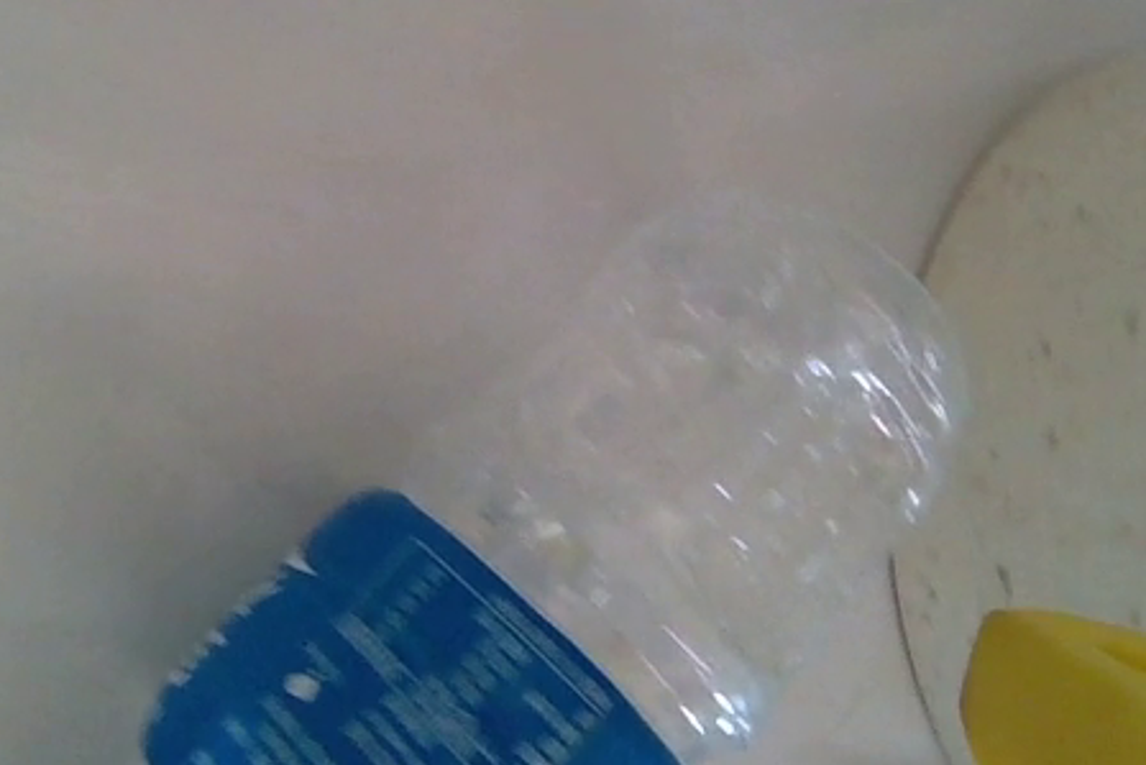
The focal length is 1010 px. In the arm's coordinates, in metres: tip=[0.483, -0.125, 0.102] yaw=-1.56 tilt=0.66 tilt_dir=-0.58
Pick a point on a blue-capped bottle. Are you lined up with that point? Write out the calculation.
Blue-capped bottle: at (459, 709)
Where the gripper would land if lowered straight down: (353, 601)
Offset right in the image: about 0.011 m
Offset up in the image: about -0.012 m
Image right, in the arm's axes = (cos(yaw), sin(yaw)) = (cos(-1.56), sin(-1.56)) = (0.011, -1.000)
Image up, in the arm's axes = (-sin(yaw), cos(yaw)) = (1.000, 0.011)
Move = offset right * image right + offset up * image up = 0.011 * (0.011, -1.000) + (-0.012) * (1.000, 0.011) = (-0.012, -0.011) m
Target = tip + move = (0.483, -0.125) + (-0.012, -0.011) = (0.471, -0.136) m
Length of the move = sqrt((-0.012)^2 + (-0.011)^2) = 0.016 m
Lined up (within 0.02 m)? 0.016 < 0.02, so yes
